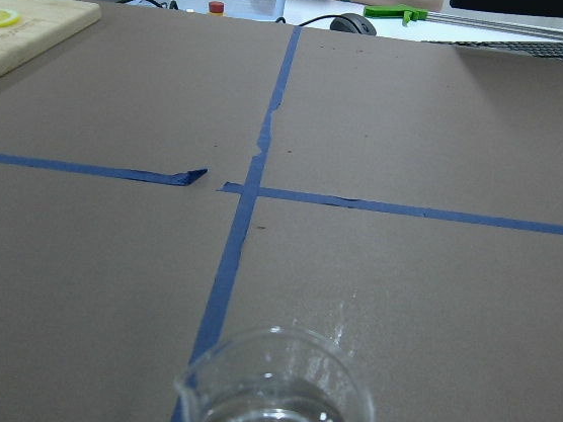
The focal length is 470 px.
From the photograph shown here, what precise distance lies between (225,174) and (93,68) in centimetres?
21.8

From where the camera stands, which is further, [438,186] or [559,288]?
[438,186]

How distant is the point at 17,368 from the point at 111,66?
341 millimetres

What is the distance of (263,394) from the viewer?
0.188 m

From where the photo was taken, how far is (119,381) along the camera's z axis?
0.189m

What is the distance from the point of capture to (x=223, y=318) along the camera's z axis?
0.219 m

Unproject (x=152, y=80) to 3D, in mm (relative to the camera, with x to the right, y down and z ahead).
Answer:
(-120, -121, 440)

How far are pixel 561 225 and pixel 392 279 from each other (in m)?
0.142

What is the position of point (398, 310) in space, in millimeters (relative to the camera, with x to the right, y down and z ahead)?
(59, 50, 233)

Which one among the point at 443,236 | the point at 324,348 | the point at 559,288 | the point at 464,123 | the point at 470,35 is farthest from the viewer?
the point at 470,35

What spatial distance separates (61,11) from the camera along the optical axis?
0.520m

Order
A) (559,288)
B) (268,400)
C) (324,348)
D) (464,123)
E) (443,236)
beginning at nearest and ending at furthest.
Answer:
(268,400), (324,348), (559,288), (443,236), (464,123)

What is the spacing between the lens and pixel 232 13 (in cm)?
91.9

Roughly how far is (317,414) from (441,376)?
0.060 m

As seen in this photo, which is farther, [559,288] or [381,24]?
[381,24]

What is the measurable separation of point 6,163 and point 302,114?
0.227 m

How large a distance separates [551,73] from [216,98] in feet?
1.406

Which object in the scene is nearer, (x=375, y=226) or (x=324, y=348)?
(x=324, y=348)

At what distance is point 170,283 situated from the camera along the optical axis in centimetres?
23.5

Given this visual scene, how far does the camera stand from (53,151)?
32.5 centimetres

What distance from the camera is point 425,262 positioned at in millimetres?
265

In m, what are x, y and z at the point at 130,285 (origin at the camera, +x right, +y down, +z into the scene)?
(-0.074, 0.037, 0.231)

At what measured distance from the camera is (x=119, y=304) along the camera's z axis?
0.221 meters
